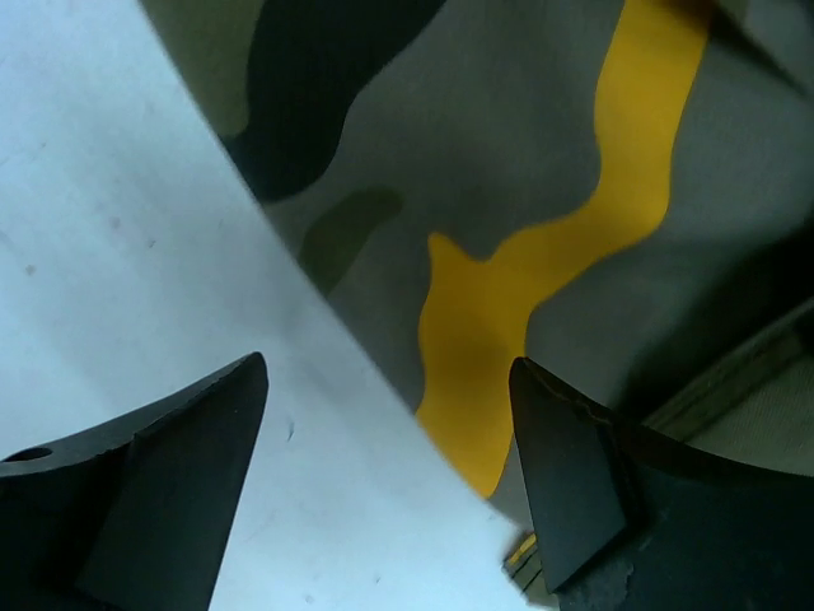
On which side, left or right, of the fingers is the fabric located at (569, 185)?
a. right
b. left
a
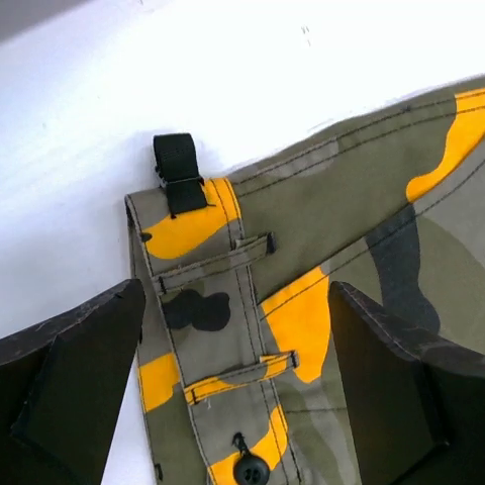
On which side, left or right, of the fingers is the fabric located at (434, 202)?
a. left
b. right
b
